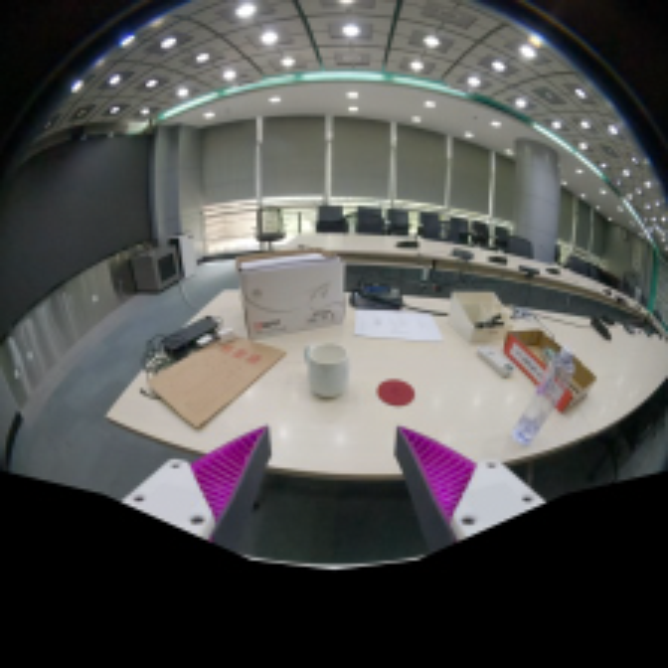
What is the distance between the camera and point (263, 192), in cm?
463.6cm
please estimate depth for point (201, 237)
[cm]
458.6cm
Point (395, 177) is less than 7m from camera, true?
Yes
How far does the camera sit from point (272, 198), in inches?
186.3in
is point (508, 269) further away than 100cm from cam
Yes
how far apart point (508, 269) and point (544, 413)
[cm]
208.0cm
